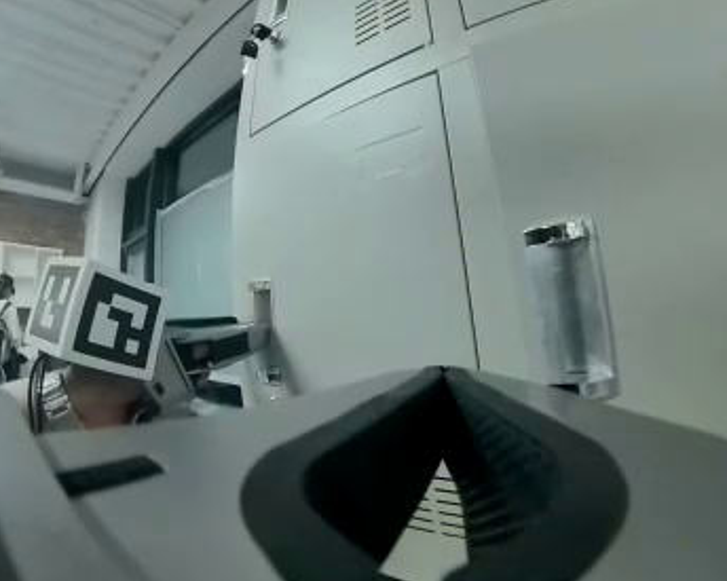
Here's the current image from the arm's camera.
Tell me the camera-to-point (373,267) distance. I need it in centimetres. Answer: around 25.9 cm
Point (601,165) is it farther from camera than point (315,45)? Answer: nope
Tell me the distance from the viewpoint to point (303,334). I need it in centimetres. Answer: around 31.4 cm
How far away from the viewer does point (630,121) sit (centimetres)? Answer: around 13.1 cm
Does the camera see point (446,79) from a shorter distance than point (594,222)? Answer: nope
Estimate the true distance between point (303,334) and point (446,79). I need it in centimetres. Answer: around 26.0 cm
